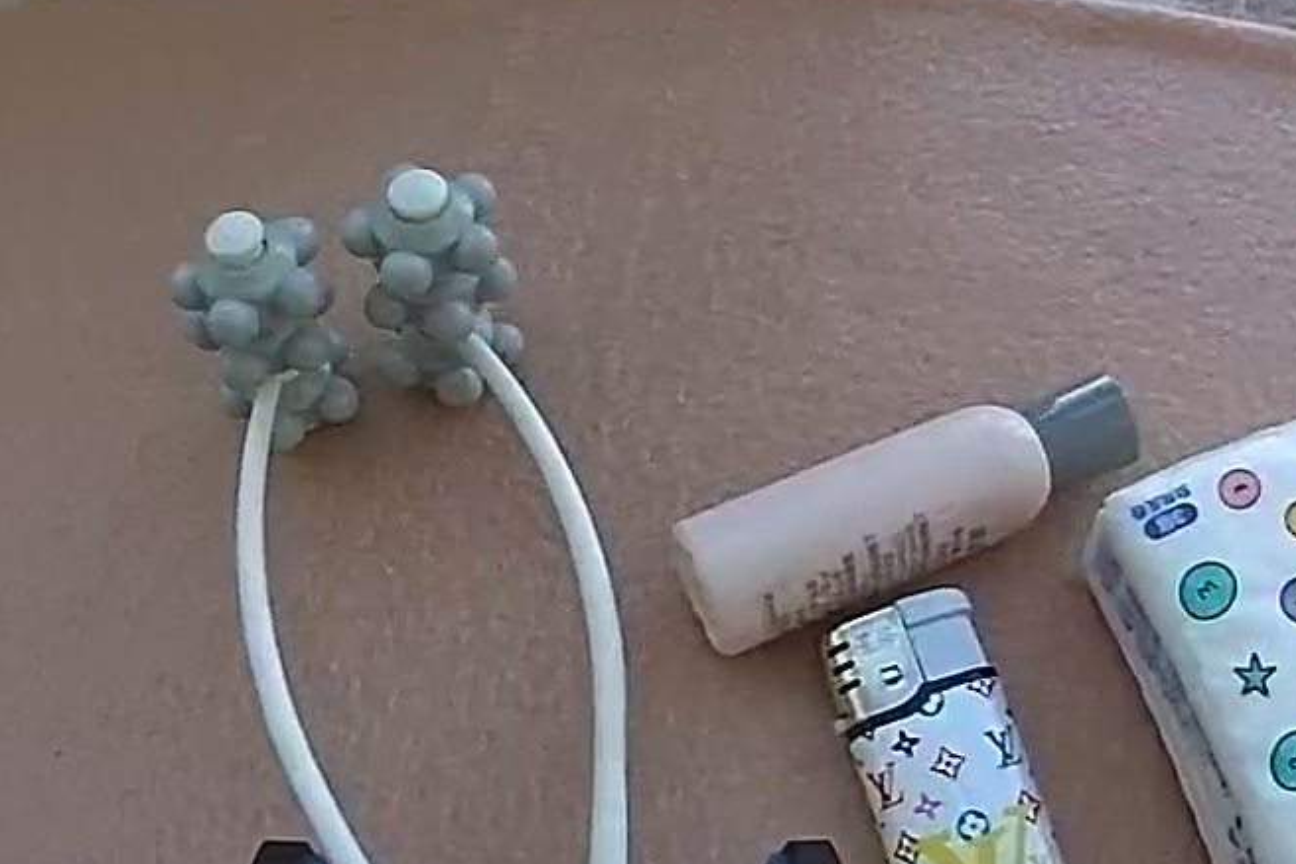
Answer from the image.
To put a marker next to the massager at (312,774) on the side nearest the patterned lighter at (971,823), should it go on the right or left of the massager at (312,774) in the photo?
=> Right
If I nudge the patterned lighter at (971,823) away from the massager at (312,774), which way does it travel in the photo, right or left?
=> Right
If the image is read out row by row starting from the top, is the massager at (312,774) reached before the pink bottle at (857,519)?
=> No
